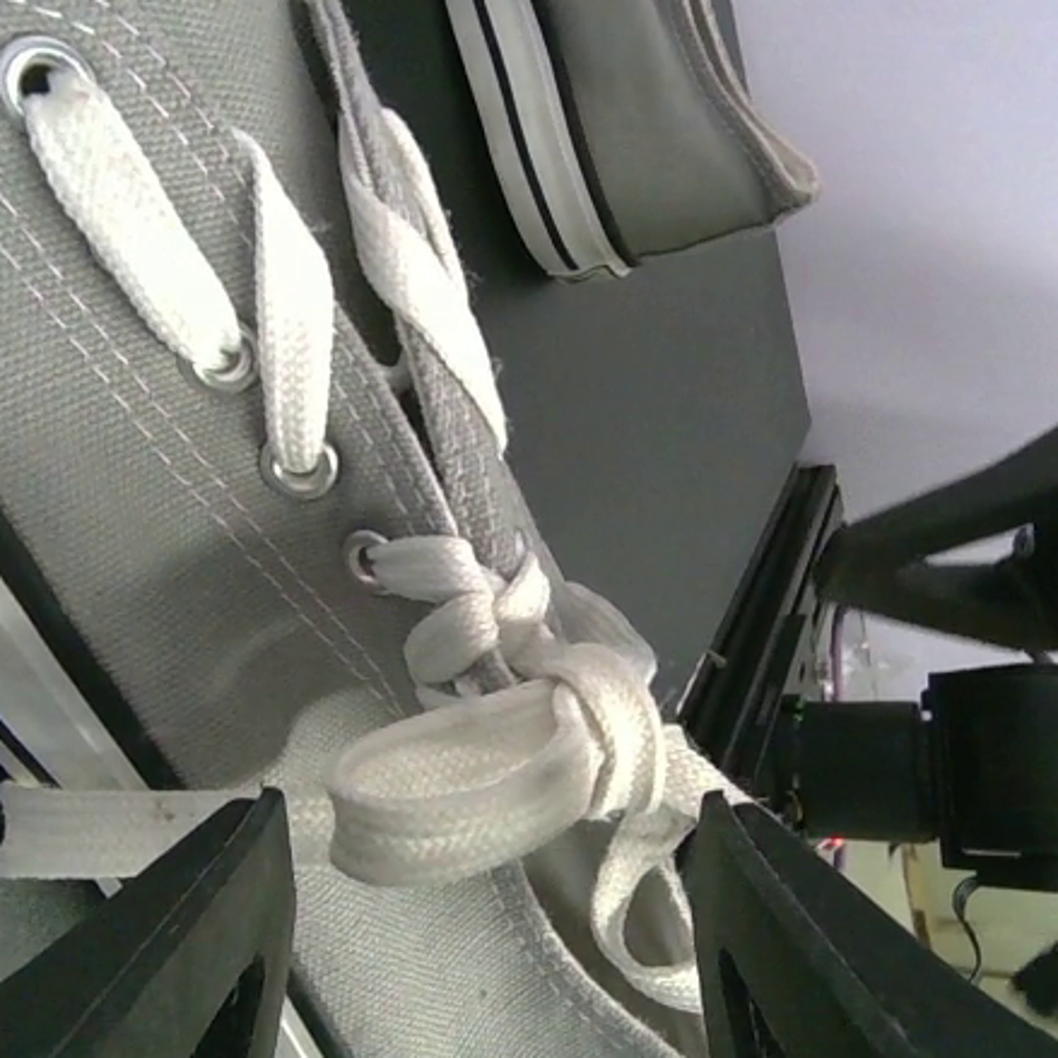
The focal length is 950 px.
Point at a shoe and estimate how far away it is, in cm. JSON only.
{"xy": [632, 145], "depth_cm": 24.4}
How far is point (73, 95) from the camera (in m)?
0.093
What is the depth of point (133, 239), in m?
0.098
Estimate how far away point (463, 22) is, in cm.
24.4
